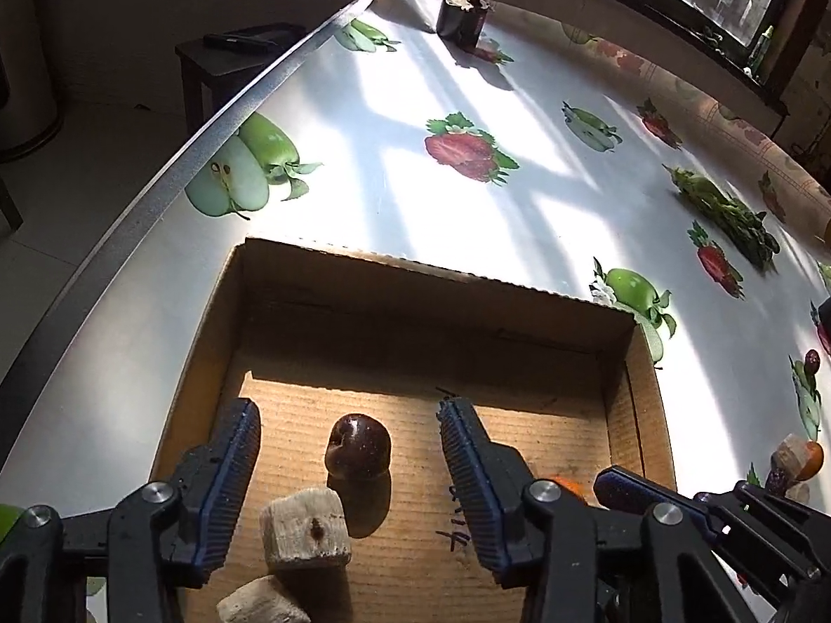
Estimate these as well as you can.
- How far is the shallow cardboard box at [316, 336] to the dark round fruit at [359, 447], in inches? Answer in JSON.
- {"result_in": 2.4}
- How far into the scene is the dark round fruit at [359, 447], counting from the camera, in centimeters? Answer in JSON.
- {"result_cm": 15.0}
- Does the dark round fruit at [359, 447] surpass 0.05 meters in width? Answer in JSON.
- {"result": false}
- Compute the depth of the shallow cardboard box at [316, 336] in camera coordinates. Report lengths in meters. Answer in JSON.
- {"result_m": 0.195}
